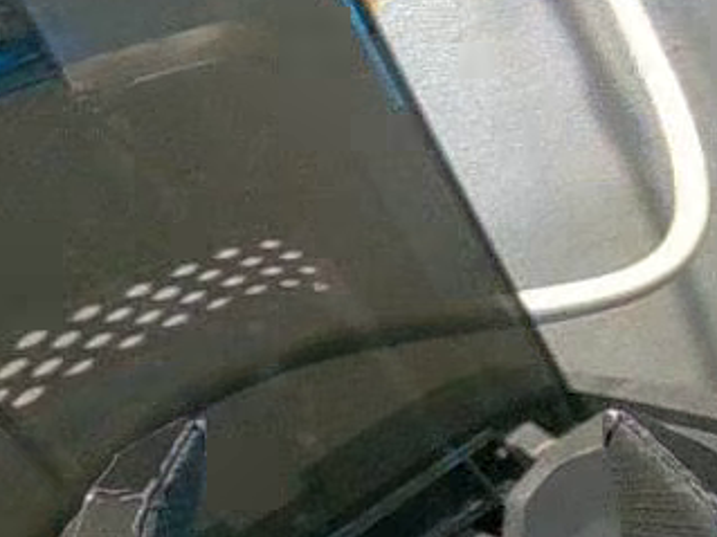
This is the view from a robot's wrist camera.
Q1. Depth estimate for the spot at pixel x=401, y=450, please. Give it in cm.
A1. 43.0

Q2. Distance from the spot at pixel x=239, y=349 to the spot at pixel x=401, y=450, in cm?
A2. 9.3

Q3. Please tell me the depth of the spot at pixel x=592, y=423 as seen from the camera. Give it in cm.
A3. 42.2

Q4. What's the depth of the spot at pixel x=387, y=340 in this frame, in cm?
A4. 42.9

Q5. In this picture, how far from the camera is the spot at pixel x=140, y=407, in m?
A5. 0.385

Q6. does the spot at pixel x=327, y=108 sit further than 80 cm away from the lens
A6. No.

